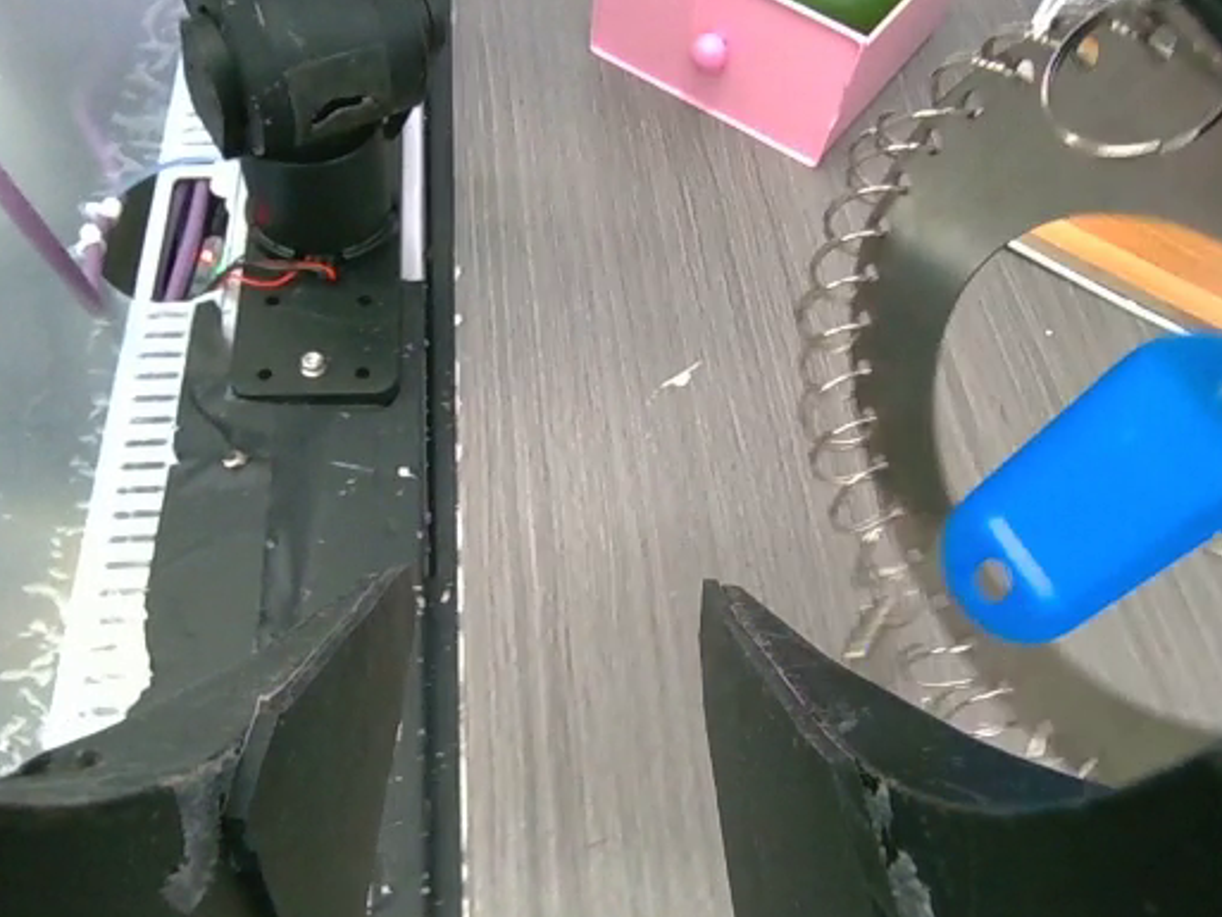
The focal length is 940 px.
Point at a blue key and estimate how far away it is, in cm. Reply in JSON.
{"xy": [1166, 453], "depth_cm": 10.5}
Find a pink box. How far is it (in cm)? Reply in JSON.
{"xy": [694, 15], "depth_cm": 47.2}
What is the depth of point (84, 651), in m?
0.33
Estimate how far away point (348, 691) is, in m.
0.11
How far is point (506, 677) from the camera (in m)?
0.34
